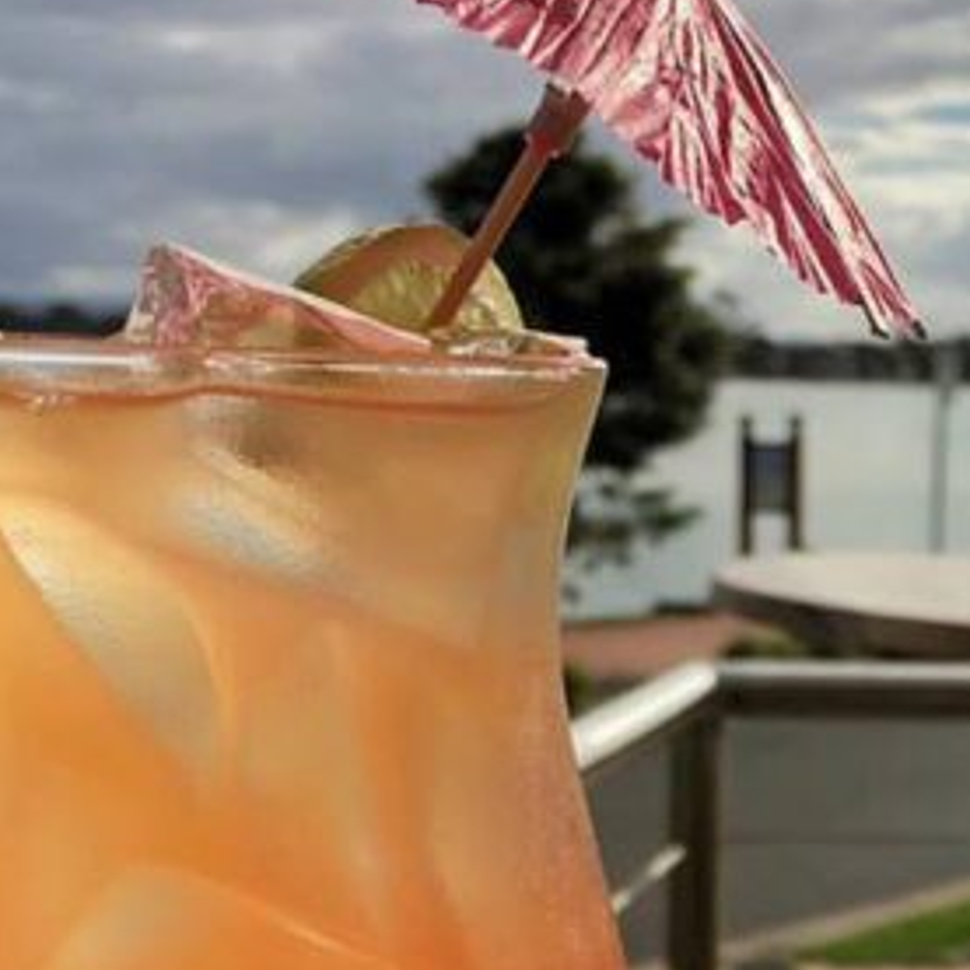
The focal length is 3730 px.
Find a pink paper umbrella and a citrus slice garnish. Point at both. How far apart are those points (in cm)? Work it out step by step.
Pink paper umbrella: pixel (590, 36), depth ≈ 38.9 cm
Citrus slice garnish: pixel (411, 281), depth ≈ 41.5 cm
Difference across the image ≈ 3.0 cm
Depth difference = 41.5 − 38.9 = 2.6 cm
Total distance = √(difference across the image² + depth difference²) = √(3.0² + 2.6²) = 4.0 cm
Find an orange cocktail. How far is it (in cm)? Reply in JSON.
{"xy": [236, 947], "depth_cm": 39.3}
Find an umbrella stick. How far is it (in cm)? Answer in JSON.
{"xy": [565, 103], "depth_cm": 41.6}
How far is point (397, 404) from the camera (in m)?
0.384
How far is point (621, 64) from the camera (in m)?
0.388
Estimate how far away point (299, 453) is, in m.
0.383
